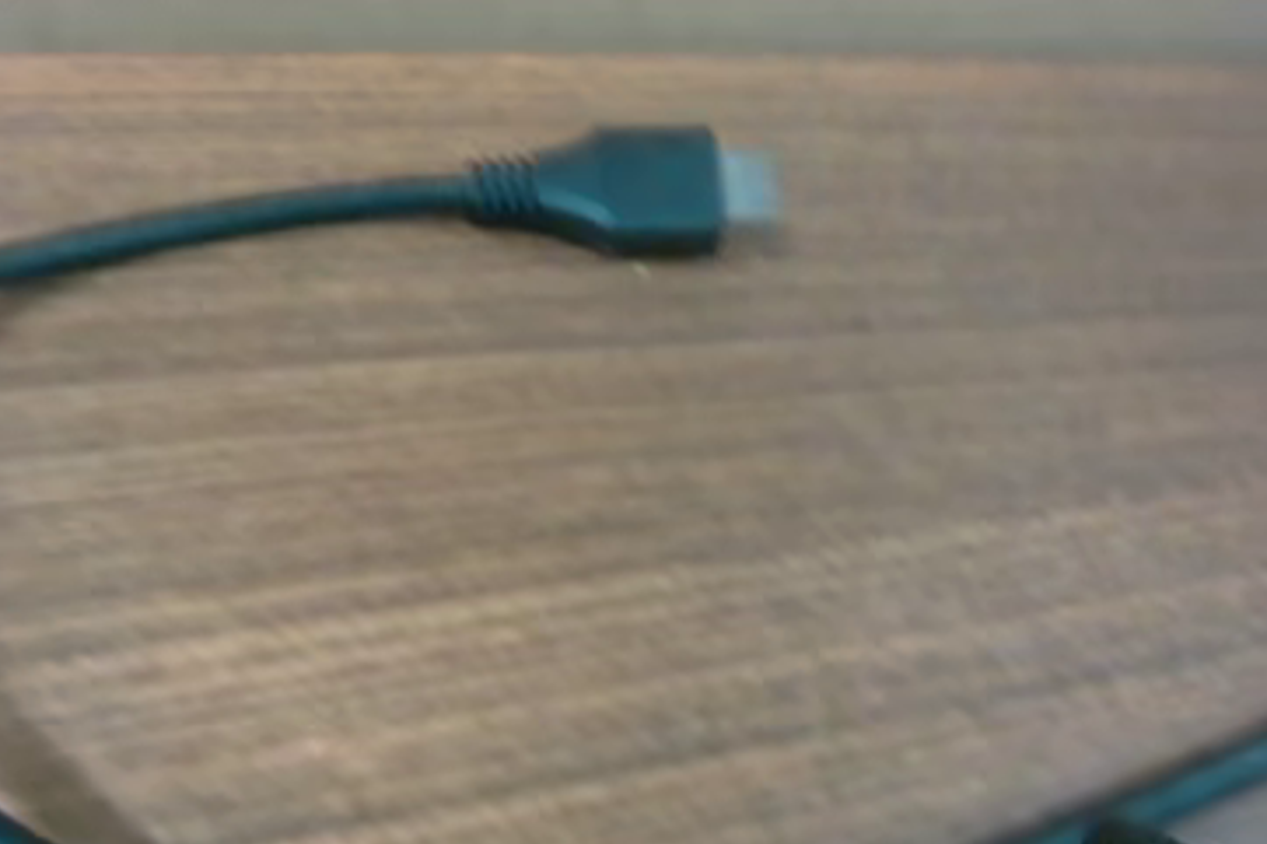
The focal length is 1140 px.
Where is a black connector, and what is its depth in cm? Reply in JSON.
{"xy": [635, 194], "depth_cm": 19.0}
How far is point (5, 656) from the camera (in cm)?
12.3
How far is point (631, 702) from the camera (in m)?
0.131
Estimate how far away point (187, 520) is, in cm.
14.1
